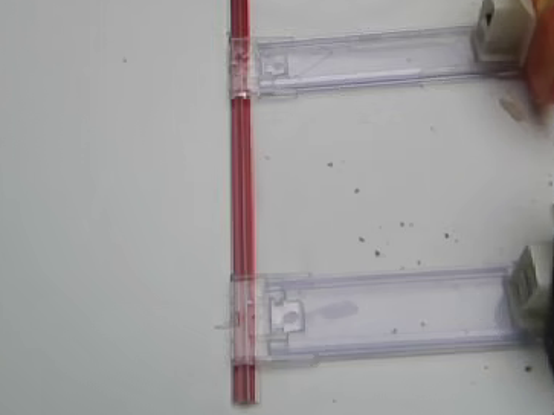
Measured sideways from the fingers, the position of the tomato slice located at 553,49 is 5.2 inches right.
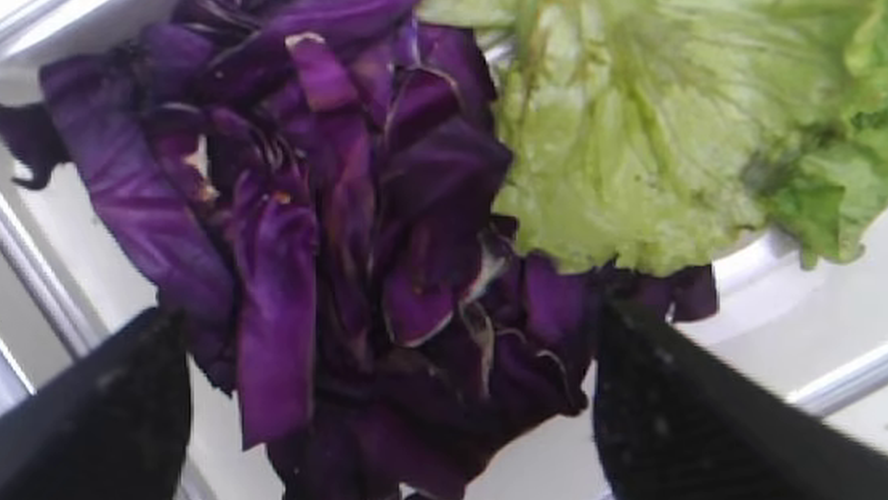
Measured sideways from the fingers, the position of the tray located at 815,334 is 4.0 inches right.
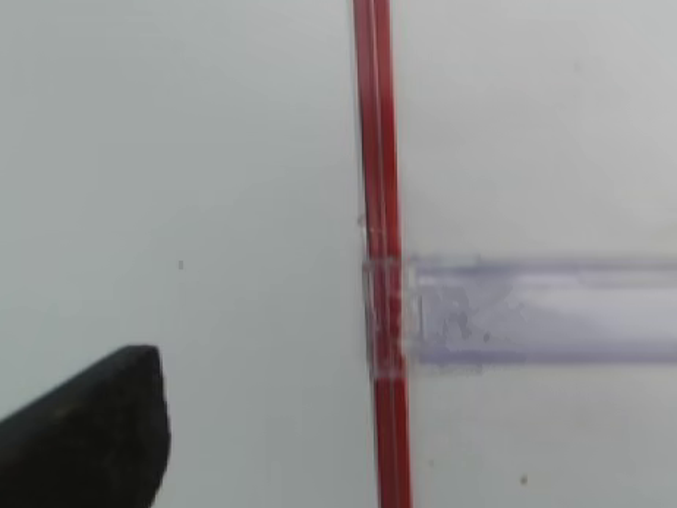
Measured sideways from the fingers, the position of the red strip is 0.5 inches left.
